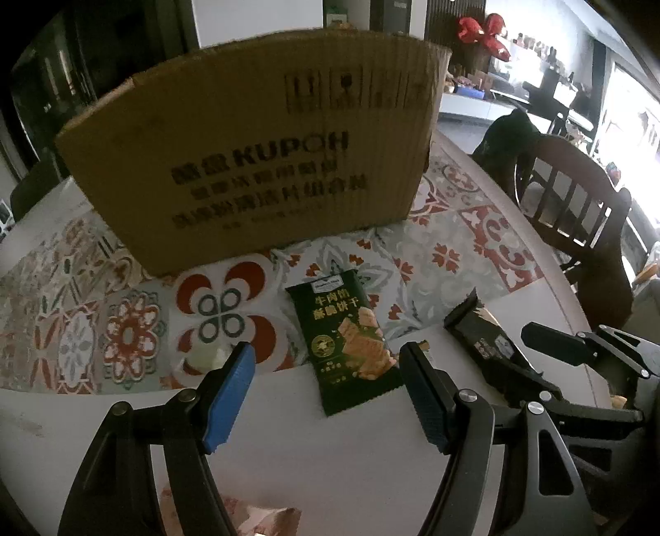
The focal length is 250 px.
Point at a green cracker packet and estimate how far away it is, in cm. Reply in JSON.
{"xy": [351, 358], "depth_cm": 14.5}
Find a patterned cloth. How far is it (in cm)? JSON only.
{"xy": [122, 311], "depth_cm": 17.1}
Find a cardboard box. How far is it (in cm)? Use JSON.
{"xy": [237, 147], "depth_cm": 11.5}
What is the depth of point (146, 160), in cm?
9.9
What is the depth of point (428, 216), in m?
0.219
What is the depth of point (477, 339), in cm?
14.8
